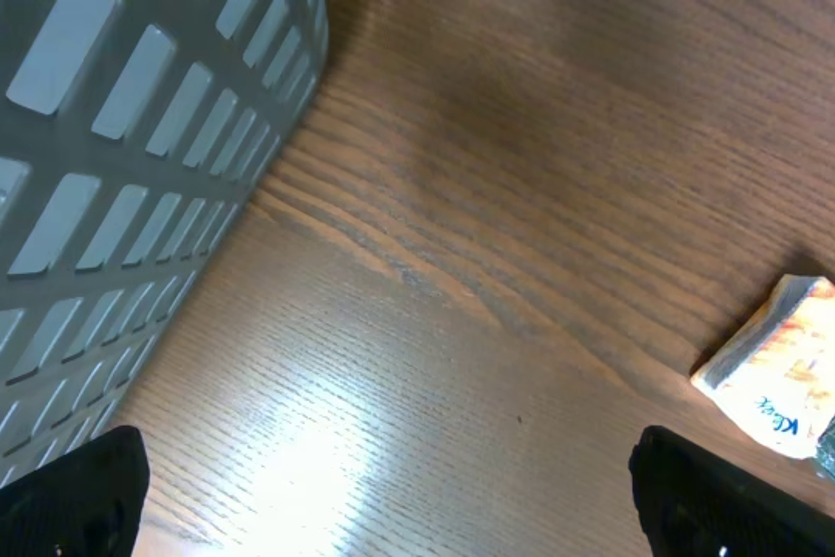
**Determine how far the end effector tips are from the crinkled snack bag at pixel (x=794, y=364).
[A] 14.3 inches
[B] 9.3 inches**
B

**Along the tool's pointing axis, how far past the tip is the grey basket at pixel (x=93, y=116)?
[A] 1.9 inches
[B] 1.3 inches**
A

**on the wrist cam picture how far up or down is the grey basket from where the fingers aim
[A] 2.2 inches down
[B] 2.2 inches up**
B

